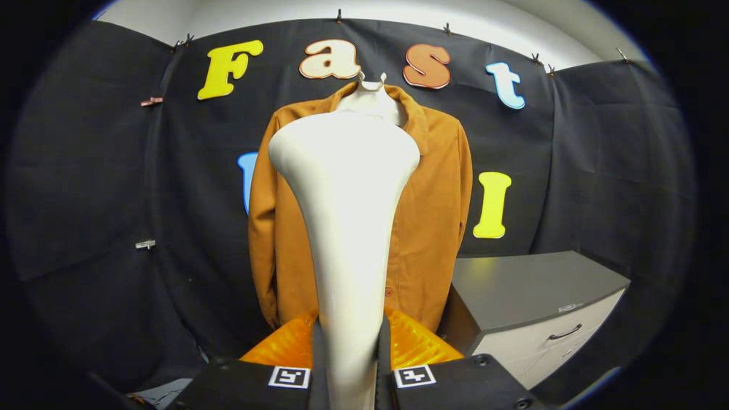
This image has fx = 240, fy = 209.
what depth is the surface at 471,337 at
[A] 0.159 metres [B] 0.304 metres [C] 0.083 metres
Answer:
B
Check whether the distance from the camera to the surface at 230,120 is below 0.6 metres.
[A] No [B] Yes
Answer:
A
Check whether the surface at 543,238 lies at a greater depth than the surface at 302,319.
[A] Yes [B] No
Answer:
A
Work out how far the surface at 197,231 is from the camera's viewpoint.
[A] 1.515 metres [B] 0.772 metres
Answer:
B
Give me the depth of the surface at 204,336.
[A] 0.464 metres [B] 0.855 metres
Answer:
B
